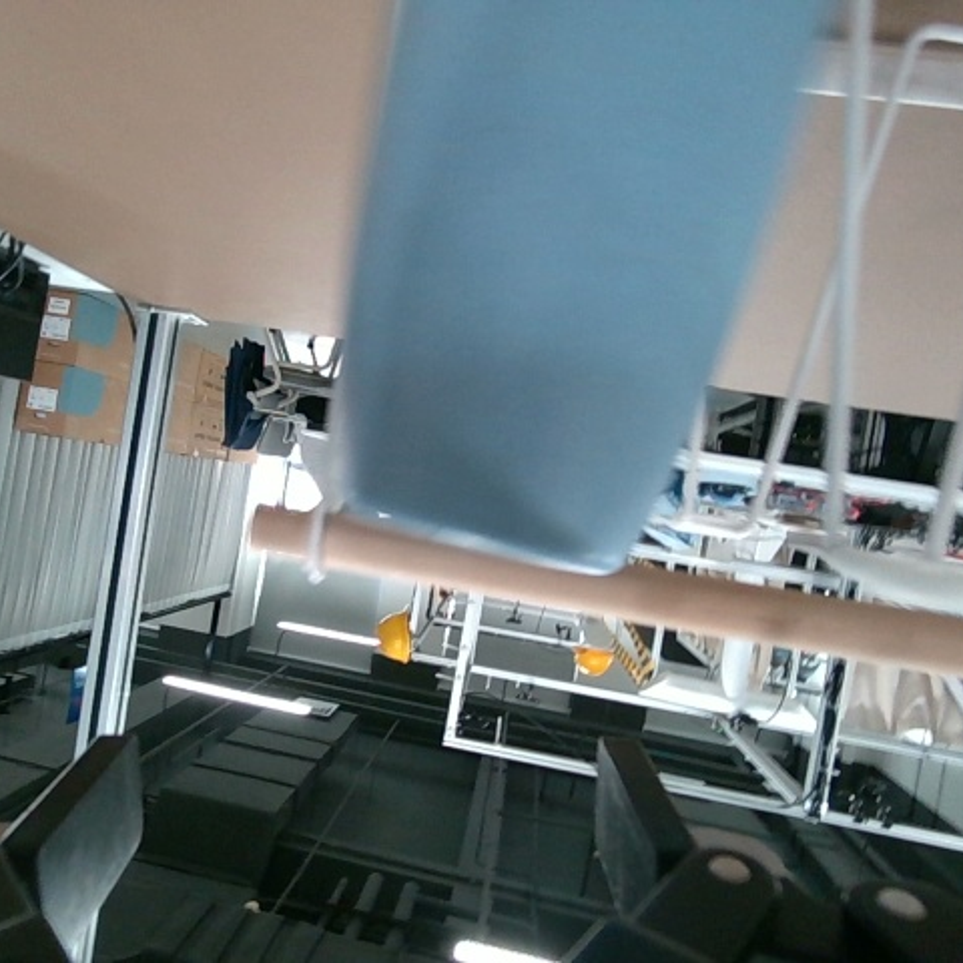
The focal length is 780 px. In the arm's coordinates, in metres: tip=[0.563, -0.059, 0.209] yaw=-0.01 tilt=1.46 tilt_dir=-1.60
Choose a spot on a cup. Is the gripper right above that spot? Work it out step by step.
Cup: at (572, 261)
Where the gripper would land: above the image
Error right in the image ~ 0.019 m
Error up in the image ~ 0.047 m (measured parallel to the ground, though from here the point appears below the landing spot)
Image right, in the arm's axes = (cos(yaw), sin(yaw)) = (cos(-0.01), sin(-0.01)) = (1.000, -0.010)
Image up, in the arm's axes = (-sin(yaw), cos(yaw)) = (0.010, 1.000)
Move = error right * image right + error up * image up = 0.019 * (1.000, -0.010) + 0.047 * (0.010, 1.000) = (0.019, 0.047) m
Target = tip + move = (0.563, -0.059) + (0.019, 0.047) = (0.582, -0.012) m
Length of the move = sqrt(0.019**2 + 0.047**2) = 0.051 m
Lined up (within 0.02 m)? 0.051 >= 0.02, so no
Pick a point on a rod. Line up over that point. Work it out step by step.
Rod: at (813, 612)
Where the gripper would land: above the image
Error right in the image ~ 0.091 m
Error up in the image ~ -0.006 m
Image right, in the arm's axes = (cos(yaw), sin(yaw)) = (cos(-0.01), sin(-0.01)) = (1.000, -0.010)
Image up, in the arm's axes = (-sin(yaw), cos(yaw)) = (0.010, 1.000)
Move = error right * image right + error up * image up = 0.091 * (1.000, -0.010) + (-0.006) * (0.010, 1.000) = (0.091, -0.007) m
Target = tip + move = (0.563, -0.059) + (0.091, -0.007) = (0.654, -0.066) m
Length of the move = sqrt(0.091**2 + (-0.007)**2) = 0.091 m
Lined up before the move (within 0.02 m)? 0.091 >= 0.02, so no
